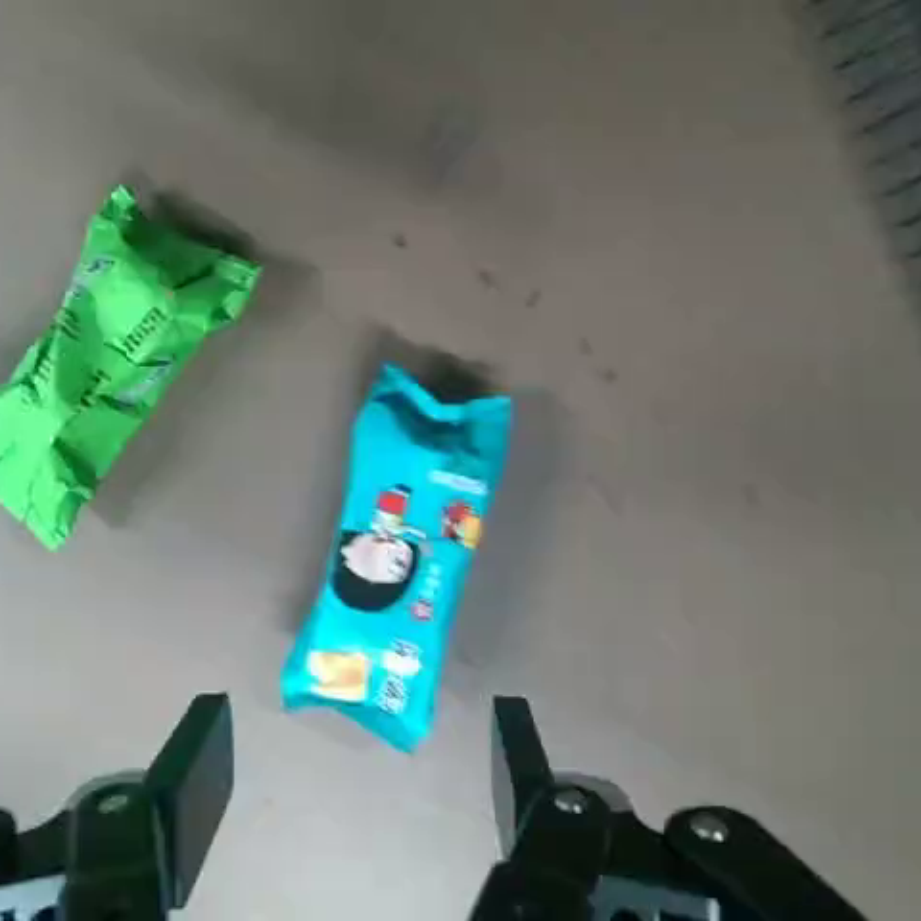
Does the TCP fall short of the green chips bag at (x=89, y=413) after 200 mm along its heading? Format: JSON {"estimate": false}
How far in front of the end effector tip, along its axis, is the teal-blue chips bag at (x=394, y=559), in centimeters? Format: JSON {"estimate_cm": 10.1}
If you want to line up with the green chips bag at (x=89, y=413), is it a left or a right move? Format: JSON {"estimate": "left"}
